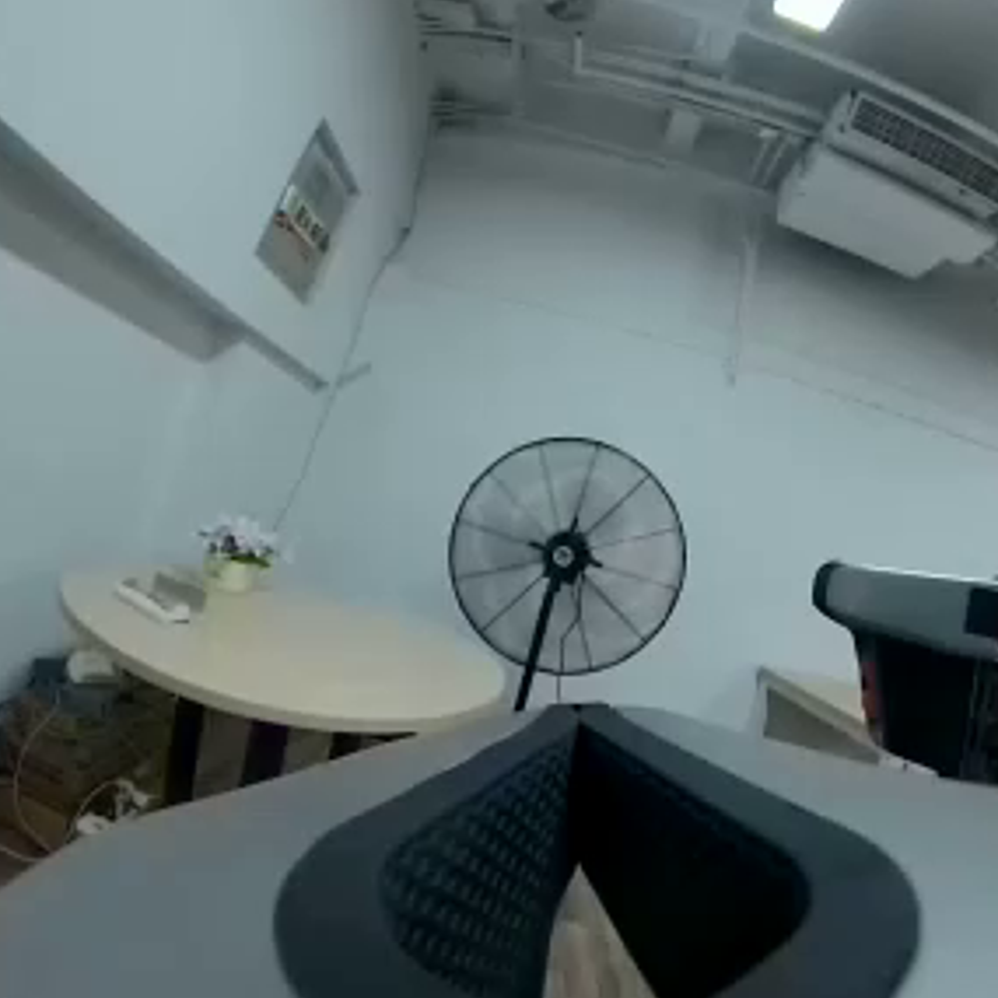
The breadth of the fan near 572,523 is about 0.77 metres.
